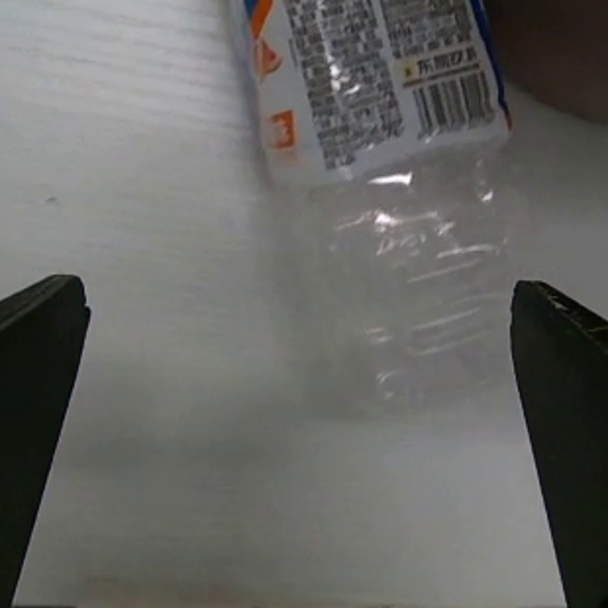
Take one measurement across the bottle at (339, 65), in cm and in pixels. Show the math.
Physical size: about 6.2 cm
Edge pixels: (252, 87), (484, 31)
Size in pixels = sqrt((484 - 252)^2 + (87 - 31)^2) = 239 px
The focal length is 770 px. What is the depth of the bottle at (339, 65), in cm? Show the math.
Distance from the camera = focal length * physical size / size in pixels = 770 * 6.2 / 239 = 20.0 cm
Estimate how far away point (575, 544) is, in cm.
11.3
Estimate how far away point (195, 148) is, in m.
0.248
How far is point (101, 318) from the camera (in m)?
0.247
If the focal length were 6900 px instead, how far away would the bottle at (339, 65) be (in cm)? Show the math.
Distance from the camera = focal length * physical size / size in pixels = 6900 * 6.2 / 239 = 179.0 cm
